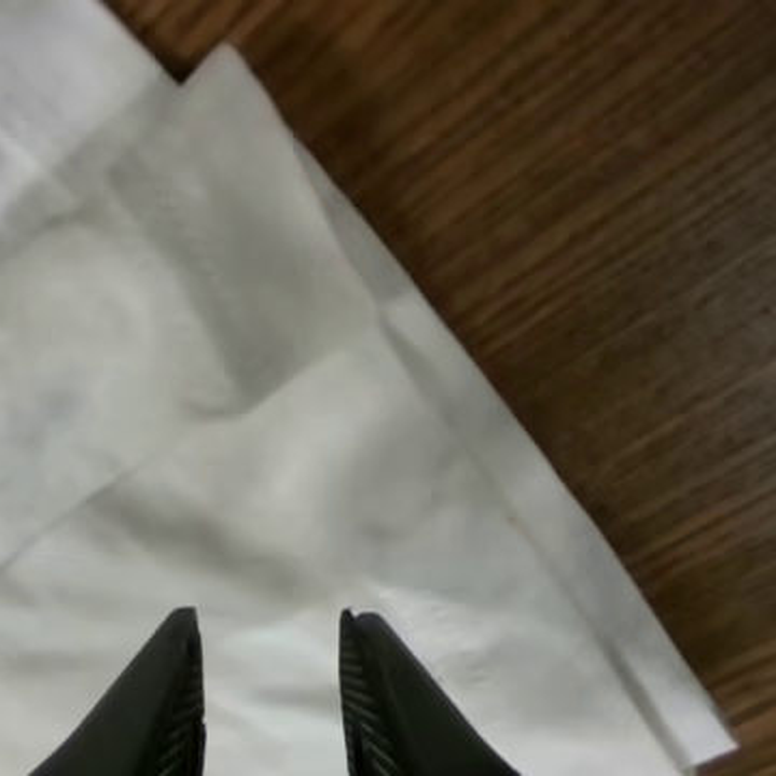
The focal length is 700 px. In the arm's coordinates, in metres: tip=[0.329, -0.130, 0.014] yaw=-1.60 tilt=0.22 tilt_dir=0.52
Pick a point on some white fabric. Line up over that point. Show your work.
White fabric: at (46, 386)
Spot straight below the gripper: (304, 552)
Gap right in the picture ≈ -0.043 m
Gap up in the picture ≈ 0.028 m
Picture right, in the arm's axes = (cos(yaw), sin(yaw)) = (cos(-1.60), sin(-1.60)) = (-0.029, -1.000)
Picture up, in the arm's axes = (-sin(yaw), cos(yaw)) = (1.000, -0.029)
Move = gap right × picture right + gap up × picture up = -0.043 × (-0.029, -1.000) + 0.028 × (1.000, -0.029) = (0.029, 0.042) m
New position = tip + move = (0.329, -0.130) + (0.029, 0.042) = (0.358, -0.088) m
Length of the move = √(0.029² + 0.042²) = 0.051 m
Lined up to begin with (within 0.02 m)? 0.051 ≥ 0.02, so no
